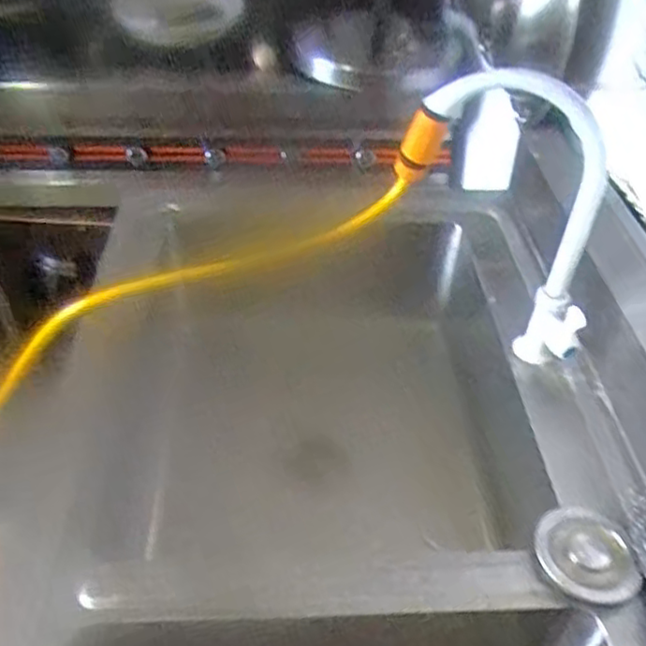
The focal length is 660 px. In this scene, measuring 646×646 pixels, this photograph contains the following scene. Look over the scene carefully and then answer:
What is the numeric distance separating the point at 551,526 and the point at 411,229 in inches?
20.89

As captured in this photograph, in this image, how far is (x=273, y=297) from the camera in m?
0.969

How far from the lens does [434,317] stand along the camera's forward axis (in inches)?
40.72

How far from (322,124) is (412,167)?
2.413ft

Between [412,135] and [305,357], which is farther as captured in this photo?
[305,357]

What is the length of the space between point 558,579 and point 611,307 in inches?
11.34

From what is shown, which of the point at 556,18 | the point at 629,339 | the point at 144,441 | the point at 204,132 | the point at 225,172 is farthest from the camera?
the point at 225,172

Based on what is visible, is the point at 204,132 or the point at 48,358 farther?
the point at 204,132

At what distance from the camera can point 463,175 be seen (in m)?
1.521

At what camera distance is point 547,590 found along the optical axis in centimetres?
54.1

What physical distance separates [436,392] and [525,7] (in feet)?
1.804

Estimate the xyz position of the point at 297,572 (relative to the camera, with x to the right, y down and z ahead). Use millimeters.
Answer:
(-21, 202, 536)

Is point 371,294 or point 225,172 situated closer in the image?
point 371,294

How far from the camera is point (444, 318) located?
1.033 metres

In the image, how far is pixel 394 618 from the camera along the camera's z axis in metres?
0.522

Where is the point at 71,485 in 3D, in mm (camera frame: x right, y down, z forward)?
(-380, 246, 1002)

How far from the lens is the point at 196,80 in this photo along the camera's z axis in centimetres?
117.3

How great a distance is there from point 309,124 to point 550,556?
1.028m

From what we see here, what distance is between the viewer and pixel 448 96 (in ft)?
2.075

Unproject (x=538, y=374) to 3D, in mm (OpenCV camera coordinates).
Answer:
(241, 57, 741)

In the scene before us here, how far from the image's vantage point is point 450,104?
0.642m

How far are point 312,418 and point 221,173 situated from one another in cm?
61.2

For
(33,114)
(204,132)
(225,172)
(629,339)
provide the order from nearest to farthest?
1. (629,339)
2. (33,114)
3. (204,132)
4. (225,172)
